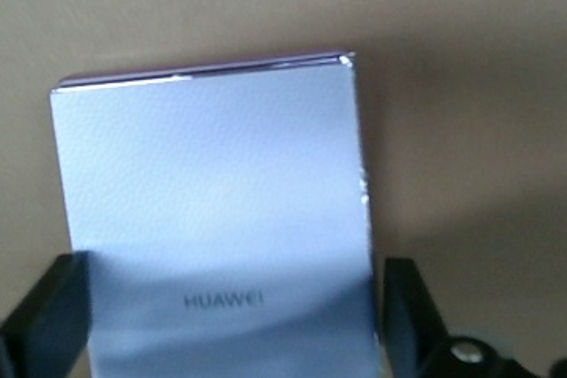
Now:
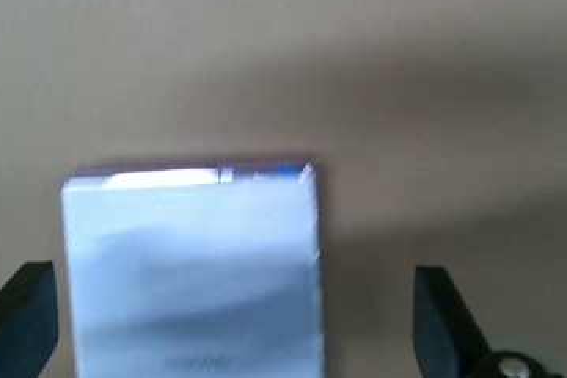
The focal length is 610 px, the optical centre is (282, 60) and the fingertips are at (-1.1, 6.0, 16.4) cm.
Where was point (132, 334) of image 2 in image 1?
[145, 271]
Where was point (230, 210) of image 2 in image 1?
[256, 106]
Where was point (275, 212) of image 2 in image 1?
[311, 106]
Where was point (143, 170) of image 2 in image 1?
[145, 72]
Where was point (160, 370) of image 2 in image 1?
[180, 312]
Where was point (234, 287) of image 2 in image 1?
[265, 205]
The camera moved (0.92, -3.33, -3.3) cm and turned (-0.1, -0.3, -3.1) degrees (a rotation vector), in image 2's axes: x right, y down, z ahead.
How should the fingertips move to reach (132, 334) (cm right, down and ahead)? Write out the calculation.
Same point in image 1: (145, 271)
Lens distortion: small
Corrected for the turn = (145, 271) rotated by (0.1, 0.3, 3.1) degrees = (137, 262)
Parallax in y = 262 - 334 = -72 px
Pixels from centre = 262 - 60 = 202 px
Depth = (focal length × move down - pixels from centre × move ahead) / parallax = (610 × (-3.33) - 202 × (-3.3)) / (-72) = (-2031.3 - (-666.6)) / (-72) = -1364.7 / (-72) = 19.0 cm
Right of the camera = (x - centre x) × depth / focal length = (132 - 282) × 19.0 / 610 = -4.7 cm
Down from the camera = (y - centre y) × depth / focal length = (334 - 60) × 19.0 / 610 = 8.5 cm
From the fingertips = (right, down, depth) - fingertips = (-4.7, 8.5, 19.0) - (-1.1, 6.0, 16.4) = (-3.6, 2.5, 2.6) cm
Between the fingers? no
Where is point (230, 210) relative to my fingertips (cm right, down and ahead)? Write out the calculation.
Same point in image 1: (256, 106)
Lens distortion: small
Corrected for the turn = (256, 106) rotated by (0.1, 0.3, 3.1) degrees = (257, 104)
Parallax in y = 104 - 210 = -106 px
Pixels from centre = 104 - 60 = 44 px
Depth = (focal length × move down - pixels from centre × move ahead) / parallax = (610 × (-3.33) - 44 × (-3.3)) / (-106) = (-2031.3 - (-145.2)) / (-106) = -1886.1 / (-106) = 17.8 cm
Right of the camera = (x - centre x) × depth / focal length = (230 - 282) × 17.8 / 610 = -1.5 cm
Down from the camera = (y - centre y) × depth / focal length = (210 - 60) × 17.8 / 610 = 4.4 cm
From the fingertips = (right, down, depth) - fingertips = (-1.5, 4.4, 17.8) - (-1.1, 6.0, 16.4) = (-0.4, -1.6, 1.4) cm
Between the fingers? maybe
